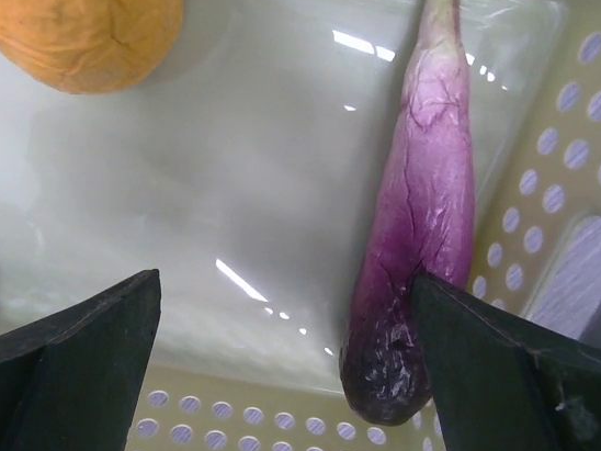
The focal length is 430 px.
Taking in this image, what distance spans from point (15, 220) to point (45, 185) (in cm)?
2.3

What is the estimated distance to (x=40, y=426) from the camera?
0.08m

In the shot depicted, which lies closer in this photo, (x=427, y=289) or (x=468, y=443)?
(x=468, y=443)

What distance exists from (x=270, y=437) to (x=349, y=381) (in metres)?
0.05

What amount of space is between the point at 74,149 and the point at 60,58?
0.07m

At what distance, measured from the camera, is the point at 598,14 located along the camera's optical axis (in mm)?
135

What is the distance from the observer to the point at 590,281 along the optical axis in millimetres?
120

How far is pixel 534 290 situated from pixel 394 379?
60 mm

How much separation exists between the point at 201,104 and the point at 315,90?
43 millimetres

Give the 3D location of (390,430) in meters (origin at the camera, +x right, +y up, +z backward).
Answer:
(0.043, -0.098, -0.204)

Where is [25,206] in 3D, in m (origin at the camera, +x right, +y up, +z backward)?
(-0.116, 0.008, -0.178)

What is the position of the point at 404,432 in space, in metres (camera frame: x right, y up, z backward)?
(0.049, -0.097, -0.201)

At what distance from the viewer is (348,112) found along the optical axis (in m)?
0.16

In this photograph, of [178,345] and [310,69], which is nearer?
[310,69]

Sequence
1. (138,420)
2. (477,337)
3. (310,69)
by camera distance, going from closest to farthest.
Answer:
(477,337) < (310,69) < (138,420)

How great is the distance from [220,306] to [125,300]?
3.22 inches

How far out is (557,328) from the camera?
0.13 metres

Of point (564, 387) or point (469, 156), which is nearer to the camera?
point (564, 387)

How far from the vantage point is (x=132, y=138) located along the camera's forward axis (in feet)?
0.55

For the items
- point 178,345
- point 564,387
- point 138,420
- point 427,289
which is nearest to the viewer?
point 564,387

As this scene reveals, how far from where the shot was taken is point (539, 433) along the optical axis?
0.07 metres

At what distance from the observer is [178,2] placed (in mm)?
129

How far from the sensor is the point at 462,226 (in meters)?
0.14
